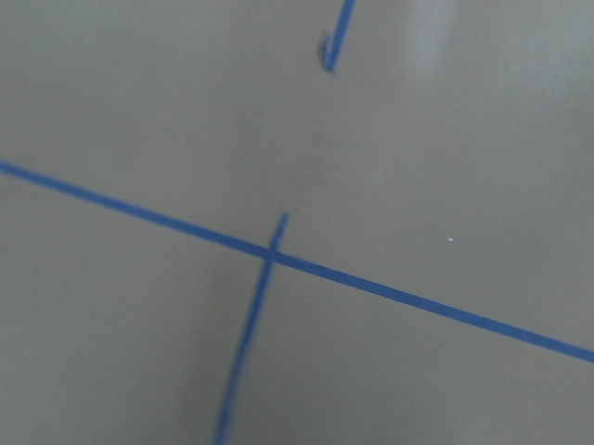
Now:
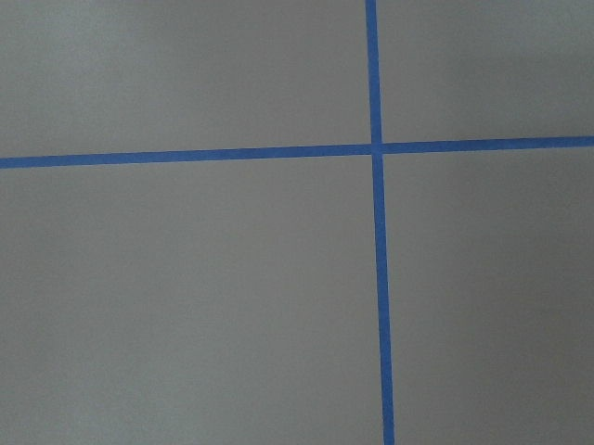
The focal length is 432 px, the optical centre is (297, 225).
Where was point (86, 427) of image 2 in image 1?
out of view
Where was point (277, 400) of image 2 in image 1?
out of view
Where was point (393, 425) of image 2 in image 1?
out of view
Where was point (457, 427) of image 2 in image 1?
out of view
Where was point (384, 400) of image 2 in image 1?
out of view
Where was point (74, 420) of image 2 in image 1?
out of view
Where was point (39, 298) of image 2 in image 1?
out of view
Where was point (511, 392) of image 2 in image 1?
out of view
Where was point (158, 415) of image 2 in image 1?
out of view
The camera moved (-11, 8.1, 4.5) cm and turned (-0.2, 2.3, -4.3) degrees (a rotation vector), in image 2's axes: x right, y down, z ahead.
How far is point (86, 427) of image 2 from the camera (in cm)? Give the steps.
Match in image 1: out of view, so can't triangulate
Estimated depth ≈ 39.4 cm
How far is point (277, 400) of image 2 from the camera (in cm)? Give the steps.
Match in image 1: out of view, so can't triangulate
Estimated depth ≈ 38.9 cm
